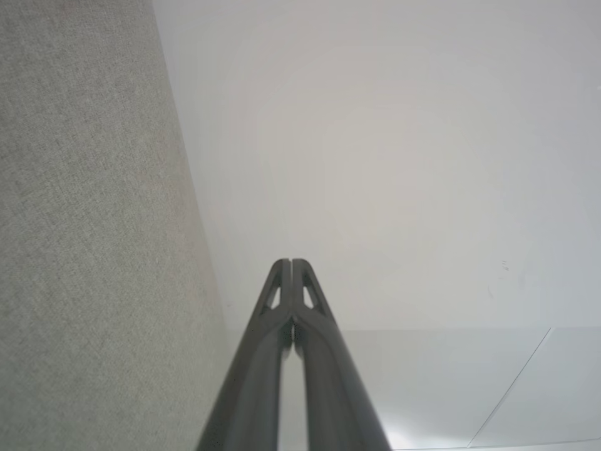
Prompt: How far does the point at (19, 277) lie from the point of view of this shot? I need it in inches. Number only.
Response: 5.5

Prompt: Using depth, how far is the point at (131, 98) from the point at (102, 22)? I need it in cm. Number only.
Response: 5.3

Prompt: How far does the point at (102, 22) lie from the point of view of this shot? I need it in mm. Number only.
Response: 201

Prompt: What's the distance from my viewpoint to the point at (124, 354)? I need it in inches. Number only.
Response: 8.7

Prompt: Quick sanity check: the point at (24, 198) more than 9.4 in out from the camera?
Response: no

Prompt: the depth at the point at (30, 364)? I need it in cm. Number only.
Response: 14.7

